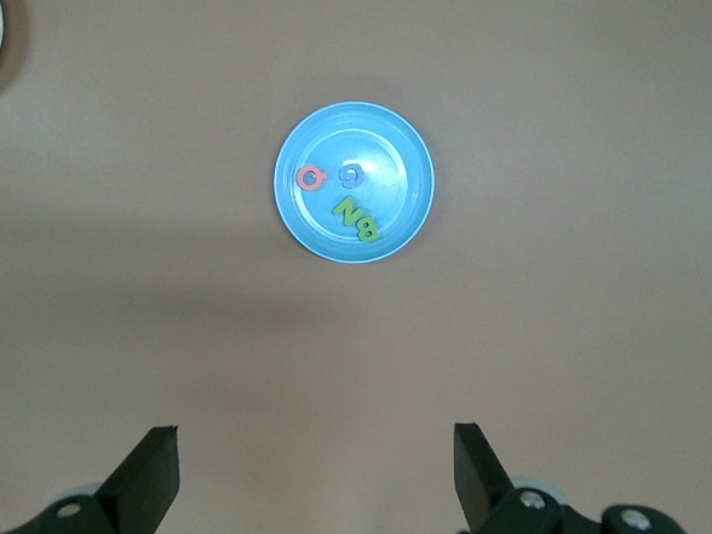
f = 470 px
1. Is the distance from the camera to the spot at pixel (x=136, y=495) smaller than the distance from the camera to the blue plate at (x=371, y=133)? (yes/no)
yes
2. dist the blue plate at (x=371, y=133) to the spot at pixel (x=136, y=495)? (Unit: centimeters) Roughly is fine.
roughly 52 cm
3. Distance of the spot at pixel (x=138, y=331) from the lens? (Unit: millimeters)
roughly 630 mm
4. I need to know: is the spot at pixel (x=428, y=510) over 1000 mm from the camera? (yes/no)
no
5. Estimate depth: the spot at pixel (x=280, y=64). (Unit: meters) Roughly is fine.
roughly 0.57 m
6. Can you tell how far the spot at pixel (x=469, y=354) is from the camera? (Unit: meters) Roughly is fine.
roughly 0.64 m
